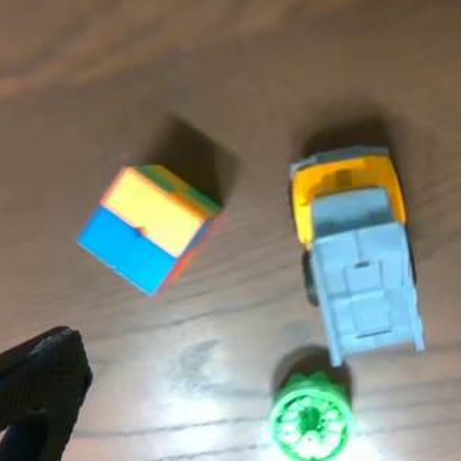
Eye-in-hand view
**If the grey-and-yellow truck is moved to line up with the still gripper, must that move be to the right? Return a boolean.**
False

**what's the camera-frame offset from the coloured cube near (147, 226) to the green round toy near (312, 420) (left/right, up/down, forward/back)?**
Right: 3.4 inches; down: 4.5 inches; forward: 1.2 inches

**do the fingertips overshoot the grey-and-yellow truck when the gripper goes 3 inches forward? Return a boolean.**
False

**Looking at the picture, is the green round toy down or up from the grey-and-yellow truck? Just say which.**
Down

